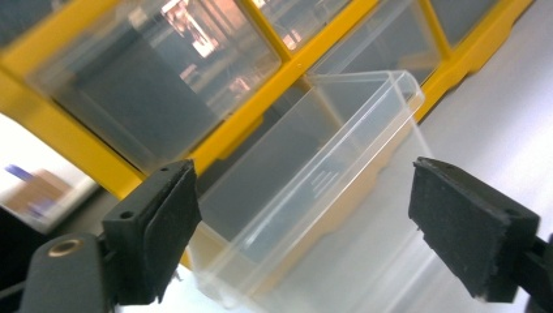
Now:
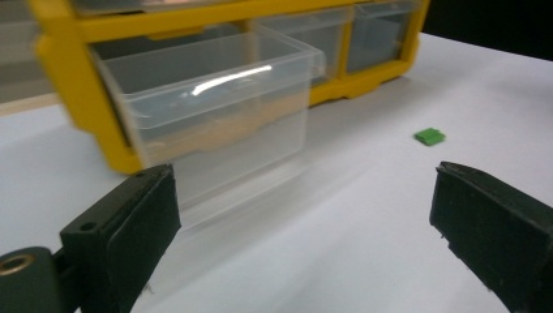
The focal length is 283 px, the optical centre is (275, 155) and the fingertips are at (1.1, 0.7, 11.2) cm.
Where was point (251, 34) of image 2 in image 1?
[314, 89]
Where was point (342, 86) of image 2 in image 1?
[457, 65]
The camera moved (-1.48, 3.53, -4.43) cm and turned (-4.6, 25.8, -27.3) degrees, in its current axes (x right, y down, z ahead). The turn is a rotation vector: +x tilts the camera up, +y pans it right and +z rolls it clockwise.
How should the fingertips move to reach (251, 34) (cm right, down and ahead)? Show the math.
Match in image 1: (314, 89)
Lens distortion: small
With the camera's turn undone = (314, 89) rotated by (4.6, -25.8, 27.3) degrees = (221, 59)
Shift in x = 221 − 251 = -30 px
Pixels from centre = 221 − 275 = -54 px
Depth = (focal length × move right − pixels from centre × move ahead) / shift = (283 × (-1.48) − (-54) × (-4.43)) / (-30) = (-418.84 − 239.22) / (-30) = -658.06 / (-30) = 21.9 cm
Right of the camera = (x − centre x) × depth / focal length = (251 − 275) × 21.9 / 283 = -1.9 cm
Down from the camera = (y − centre y) × depth / focal length = (34 − 155) × 21.9 / 283 = -9.4 cm
Offset = (right, down, depth) − fingertips = (-1.9, -9.4, 21.9) − (1.1, 0.7, 11.2) = (-3.0, -10.1, 10.7) cm
Would closing now pinch that exact spot? no
